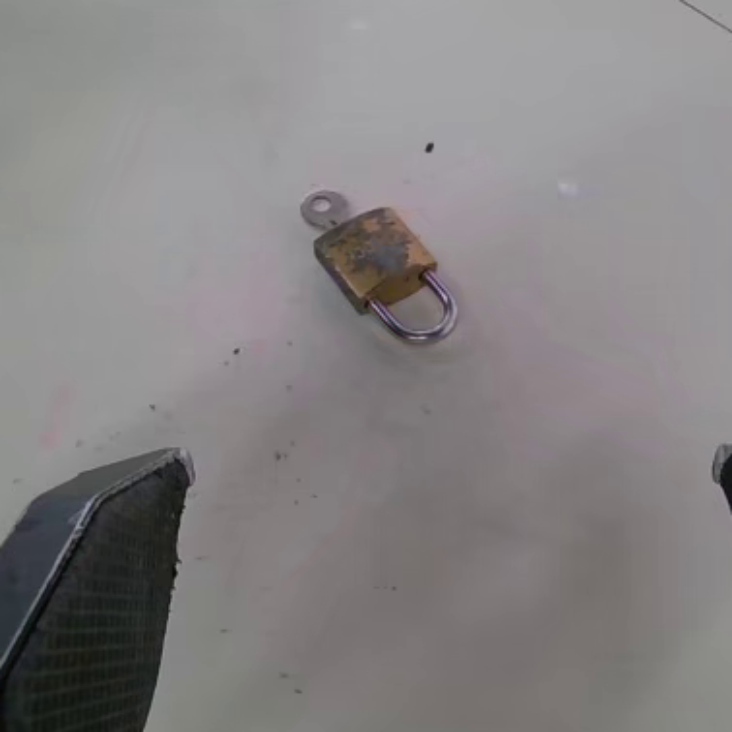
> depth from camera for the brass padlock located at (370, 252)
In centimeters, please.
~19.3 centimeters
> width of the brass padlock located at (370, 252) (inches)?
~1.0 inches
